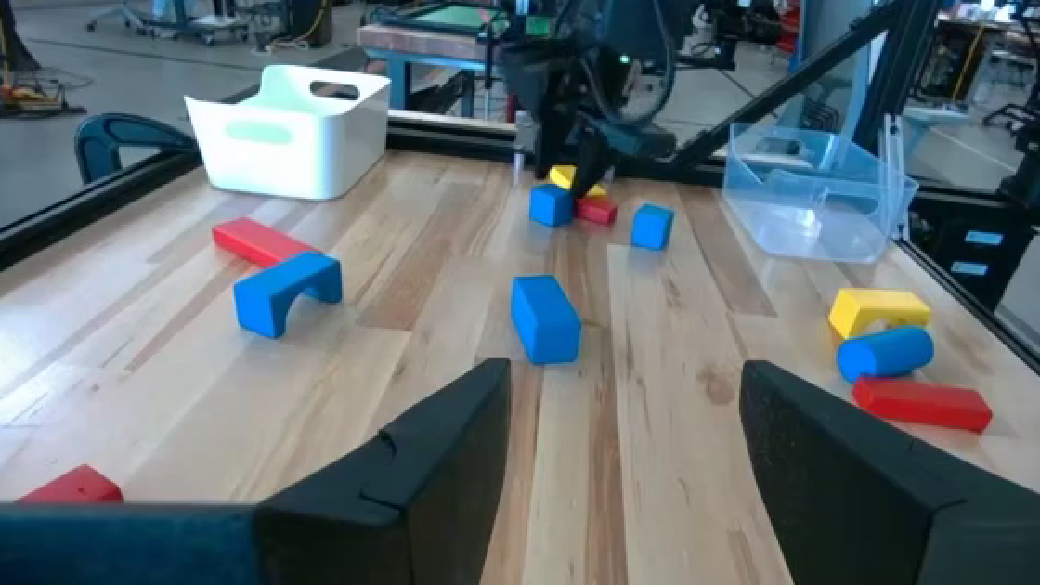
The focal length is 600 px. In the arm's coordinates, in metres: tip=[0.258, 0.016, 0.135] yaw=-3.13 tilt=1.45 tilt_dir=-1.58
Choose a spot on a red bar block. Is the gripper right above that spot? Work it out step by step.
Red bar block: pixel (80, 487)
Going straight down, the gripper lands: below the picture
Offset right in the picture: about -0.200 m
Offset up in the picture: about 0.089 m
Picture right, in the arm's axes = (cos(yaw), sin(yaw)) = (cos(-3.13), sin(-3.13)) = (-1.000, -0.012)
Picture up, in the arm's axes = (-sin(yaw), cos(yaw)) = (0.012, -1.000)
Move = offset right * picture right + offset up * picture up = -0.200 * (-1.000, -0.012) + 0.089 * (0.012, -1.000) = (0.201, -0.087) m
Goal = tip + move = (0.258, 0.016) + (0.201, -0.087) = (0.459, -0.071) m
Length of the move = sqrt(0.201^2 + (-0.087)^2) = 0.219 m
Lined up (within 0.02 m)? 0.219 >= 0.02, so no
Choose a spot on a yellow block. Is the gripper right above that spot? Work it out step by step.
Yellow block: pixel (864, 307)
Going straight down, the gripper lands: below the picture
Offset right in the picture: about 0.212 m
Offset up in the picture: about 0.297 m
Picture right, in the arm's axes = (cos(yaw), sin(yaw)) = (cos(-3.13), sin(-3.13)) = (-1.000, -0.012)
Picture up, in the arm's axes = (-sin(yaw), cos(yaw)) = (0.012, -1.000)
Move = offset right * picture right + offset up * picture up = 0.212 * (-1.000, -0.012) + 0.297 * (0.012, -1.000) = (-0.208, -0.300) m
Goal = tip + move = (0.258, 0.016) + (-0.208, -0.300) = (0.050, -0.284) m
Length of the move = sqrt((-0.208)^2 + (-0.300)^2) = 0.365 m
Lined up (within 0.02 m)? 0.365 >= 0.02, so no
